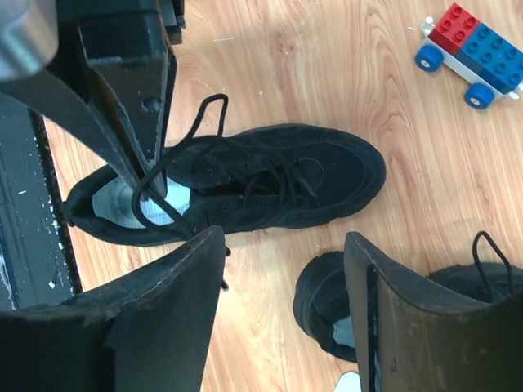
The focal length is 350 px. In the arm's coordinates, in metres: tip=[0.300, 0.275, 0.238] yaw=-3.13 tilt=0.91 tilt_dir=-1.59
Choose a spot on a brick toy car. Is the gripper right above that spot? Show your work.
Brick toy car: pixel (462, 45)
Where the gripper would land: (286, 220)
Offset right in the image ≈ 0.166 m
Offset up in the image ≈ 0.162 m
Image right, in the arm's axes = (cos(yaw), sin(yaw)) = (cos(-3.13), sin(-3.13)) = (-1.000, -0.012)
Image up, in the arm's axes = (-sin(yaw), cos(yaw)) = (0.012, -1.000)
Move = offset right * image right + offset up * image up = 0.166 * (-1.000, -0.012) + 0.162 * (0.012, -1.000) = (-0.164, -0.164) m
Target = tip + move = (0.300, 0.275) + (-0.164, -0.164) = (0.136, 0.111) m
Length of the move = sqrt((-0.164)^2 + (-0.164)^2) = 0.232 m
Lined up (within 0.02 m)? 0.232 >= 0.02, so no
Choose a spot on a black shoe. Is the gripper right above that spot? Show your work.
Black shoe: pixel (289, 175)
Where the gripper would land: (286, 220)
Offset right in the image ≈ 0.003 m
Offset up in the image ≈ 0.038 m
Image right, in the arm's axes = (cos(yaw), sin(yaw)) = (cos(-3.13), sin(-3.13)) = (-1.000, -0.012)
Image up, in the arm's axes = (-sin(yaw), cos(yaw)) = (0.012, -1.000)
Move = offset right * image right + offset up * image up = 0.003 * (-1.000, -0.012) + 0.038 * (0.012, -1.000) = (-0.003, -0.038) m
Target = tip + move = (0.300, 0.275) + (-0.003, -0.038) = (0.297, 0.237) m
Length of the move = sqrt((-0.003)^2 + (-0.038)^2) = 0.038 m
Lined up (within 0.02 m)? 0.038 >= 0.02, so no
